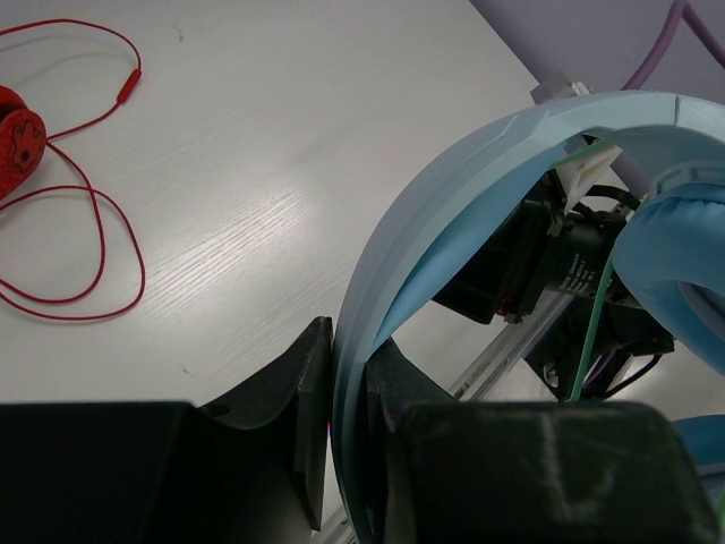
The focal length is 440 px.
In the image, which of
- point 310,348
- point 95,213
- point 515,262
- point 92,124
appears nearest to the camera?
point 310,348

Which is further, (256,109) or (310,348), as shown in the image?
(256,109)

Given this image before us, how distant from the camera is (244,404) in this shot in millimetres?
77

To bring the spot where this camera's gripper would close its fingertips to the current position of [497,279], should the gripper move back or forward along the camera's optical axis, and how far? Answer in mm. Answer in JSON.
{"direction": "forward", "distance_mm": 143}

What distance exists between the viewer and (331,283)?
0.477 metres

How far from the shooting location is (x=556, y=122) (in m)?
0.100

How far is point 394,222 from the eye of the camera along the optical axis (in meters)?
0.108

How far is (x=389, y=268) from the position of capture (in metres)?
0.102

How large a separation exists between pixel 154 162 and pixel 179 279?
12.8 centimetres

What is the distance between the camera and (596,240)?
0.279 meters

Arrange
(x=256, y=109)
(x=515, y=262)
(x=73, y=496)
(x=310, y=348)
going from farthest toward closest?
1. (x=256, y=109)
2. (x=515, y=262)
3. (x=310, y=348)
4. (x=73, y=496)

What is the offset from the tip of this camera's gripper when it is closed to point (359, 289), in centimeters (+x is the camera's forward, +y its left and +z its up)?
(-4.2, -0.4, 1.3)

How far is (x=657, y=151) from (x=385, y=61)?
0.550 meters

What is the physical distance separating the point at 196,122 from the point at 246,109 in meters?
0.060

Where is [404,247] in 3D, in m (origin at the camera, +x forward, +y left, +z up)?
(0.101, -0.009, 0.007)

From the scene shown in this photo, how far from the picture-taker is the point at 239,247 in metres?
0.456

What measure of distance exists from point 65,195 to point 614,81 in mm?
718

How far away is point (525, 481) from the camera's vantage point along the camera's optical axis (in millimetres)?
30

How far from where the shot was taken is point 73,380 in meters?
0.370

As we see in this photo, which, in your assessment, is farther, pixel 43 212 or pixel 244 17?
pixel 244 17

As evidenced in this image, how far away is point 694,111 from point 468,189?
0.202ft

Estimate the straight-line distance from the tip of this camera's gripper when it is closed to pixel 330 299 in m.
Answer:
0.324

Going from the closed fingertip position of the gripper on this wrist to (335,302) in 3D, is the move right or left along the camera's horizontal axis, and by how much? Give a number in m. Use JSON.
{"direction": "left", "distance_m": 0.026}

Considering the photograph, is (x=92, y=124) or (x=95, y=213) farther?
(x=92, y=124)

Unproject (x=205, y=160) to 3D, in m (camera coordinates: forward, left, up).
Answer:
(0.472, 0.171, 0.126)

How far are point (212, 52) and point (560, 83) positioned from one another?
0.418 m

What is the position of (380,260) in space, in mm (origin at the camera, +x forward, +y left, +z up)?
(104, -3, 4)
